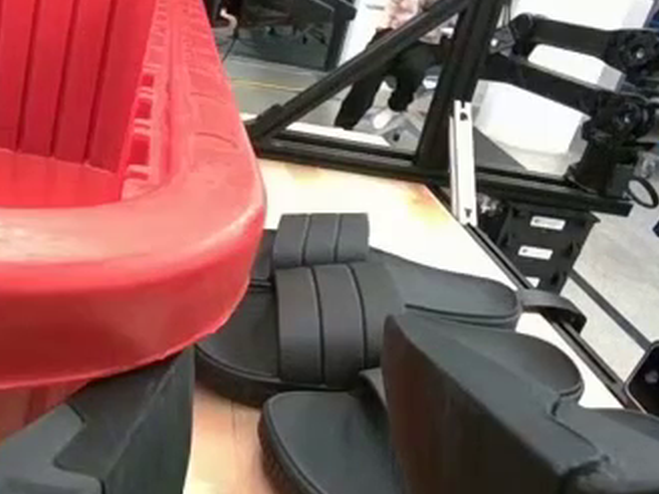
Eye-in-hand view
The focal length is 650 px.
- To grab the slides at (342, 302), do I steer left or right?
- right
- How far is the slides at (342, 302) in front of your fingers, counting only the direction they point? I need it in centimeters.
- 25.5 cm
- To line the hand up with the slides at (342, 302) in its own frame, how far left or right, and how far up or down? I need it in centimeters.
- 5.3 cm to the right and 11.4 cm down
